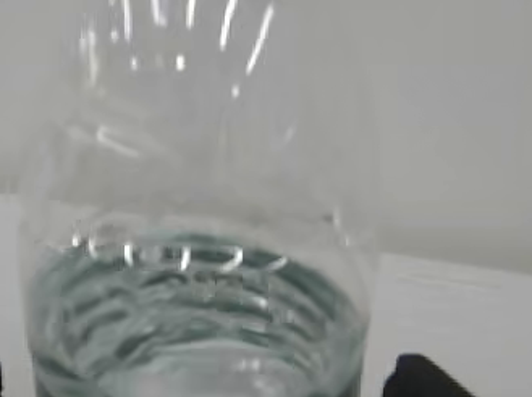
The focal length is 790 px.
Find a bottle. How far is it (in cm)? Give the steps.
Location: (196, 192)
Opposite edges: (21, 246), (374, 246)
Size in the image = 374 - 21 = 353 px
Physical size ≈ 14.8 cm
Distance from the camera = focal length * physical size / size in the image = 790 * 14.8 / 353 = 33.1 cm
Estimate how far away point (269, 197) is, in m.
0.35
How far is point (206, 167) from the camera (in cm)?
35.3
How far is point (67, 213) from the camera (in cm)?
35.0
